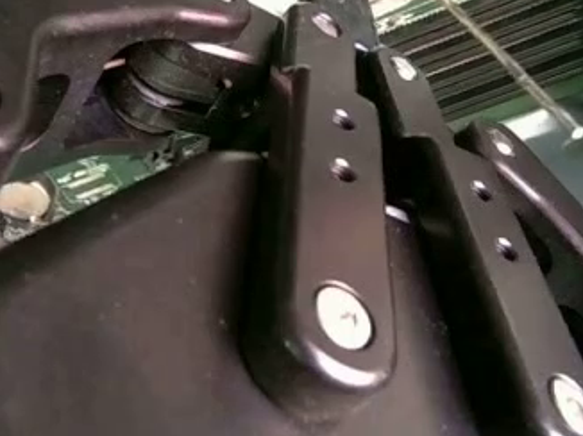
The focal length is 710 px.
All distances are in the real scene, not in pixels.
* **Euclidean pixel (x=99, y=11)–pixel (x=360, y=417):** 0.06 metres
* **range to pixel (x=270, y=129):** 0.10 metres
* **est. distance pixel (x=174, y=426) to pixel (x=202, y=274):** 0.02 metres
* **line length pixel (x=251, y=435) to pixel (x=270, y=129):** 0.05 metres
